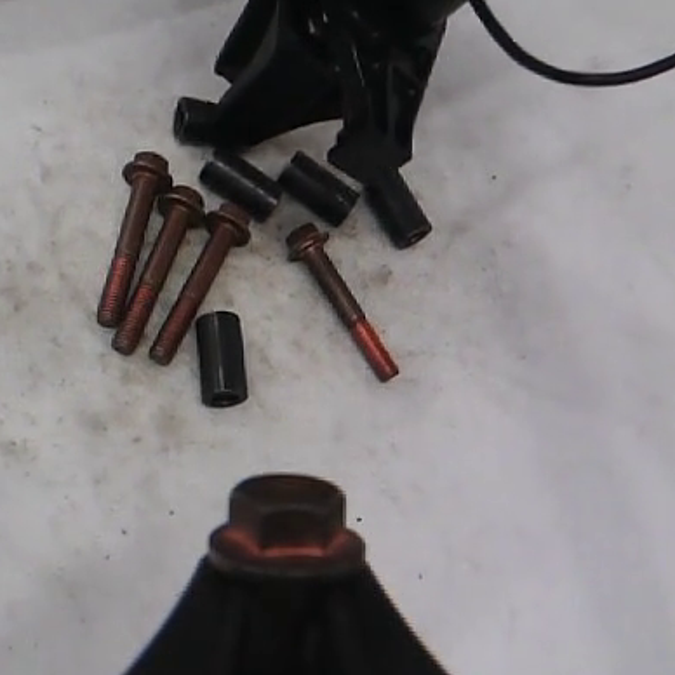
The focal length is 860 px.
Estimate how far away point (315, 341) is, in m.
0.357
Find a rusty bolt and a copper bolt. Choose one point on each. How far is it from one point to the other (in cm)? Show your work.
Rusty bolt: pixel (284, 529), depth ≈ 10.5 cm
Copper bolt: pixel (307, 242), depth ≈ 35.8 cm
Gap across the image ≈ 7.7 cm
Depth gap = 35.8 - 10.5 = 25.3 cm
Straight-line distance = √(gap across the image² + depth gap²) = √(7.7² + 25.3²) = 26.4 cm
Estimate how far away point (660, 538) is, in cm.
37.9
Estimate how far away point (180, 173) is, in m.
0.366
